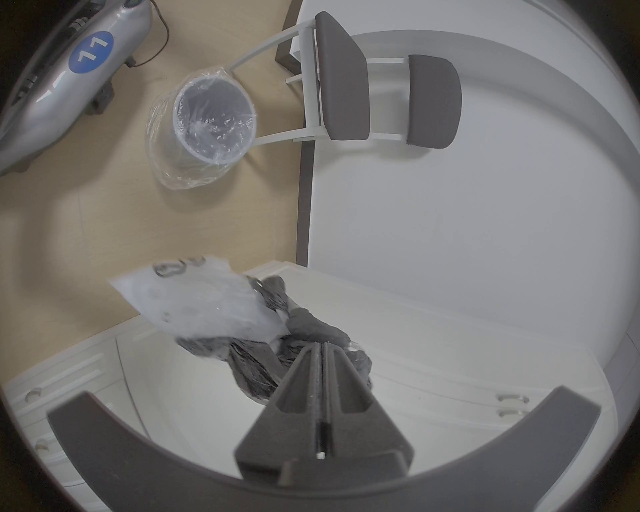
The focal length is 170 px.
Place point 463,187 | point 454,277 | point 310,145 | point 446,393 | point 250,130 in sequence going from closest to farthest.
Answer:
point 446,393, point 250,130, point 463,187, point 454,277, point 310,145

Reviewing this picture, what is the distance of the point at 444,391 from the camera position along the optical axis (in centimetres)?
26.9

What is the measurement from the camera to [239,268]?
2.561 ft

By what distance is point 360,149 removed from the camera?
2.538 feet

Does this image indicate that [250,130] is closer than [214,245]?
Yes

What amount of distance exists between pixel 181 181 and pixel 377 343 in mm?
655

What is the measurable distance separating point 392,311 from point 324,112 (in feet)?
2.11

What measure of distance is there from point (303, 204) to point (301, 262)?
0.39 m

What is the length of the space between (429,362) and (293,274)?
62.9 cm

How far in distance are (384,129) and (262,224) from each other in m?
0.76

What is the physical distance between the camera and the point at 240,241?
0.74 meters

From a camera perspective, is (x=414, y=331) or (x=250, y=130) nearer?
(x=250, y=130)

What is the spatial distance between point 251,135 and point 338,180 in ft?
1.90

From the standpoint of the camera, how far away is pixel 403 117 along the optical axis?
61.5 cm

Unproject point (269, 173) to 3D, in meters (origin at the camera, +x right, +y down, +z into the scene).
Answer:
(-0.246, -0.411, 0.781)

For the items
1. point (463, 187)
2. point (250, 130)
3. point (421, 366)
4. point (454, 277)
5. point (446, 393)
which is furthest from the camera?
point (454, 277)

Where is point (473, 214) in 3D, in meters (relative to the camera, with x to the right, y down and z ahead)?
(0.683, -0.188, 0.592)

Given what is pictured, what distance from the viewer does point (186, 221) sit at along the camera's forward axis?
507 mm

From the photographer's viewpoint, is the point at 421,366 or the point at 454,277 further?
the point at 454,277

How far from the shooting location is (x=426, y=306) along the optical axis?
23.65 inches

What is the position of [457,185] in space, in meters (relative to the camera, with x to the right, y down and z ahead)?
(0.605, -0.313, 0.599)

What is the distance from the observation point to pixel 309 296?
0.63 m

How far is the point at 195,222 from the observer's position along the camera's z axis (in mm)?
540
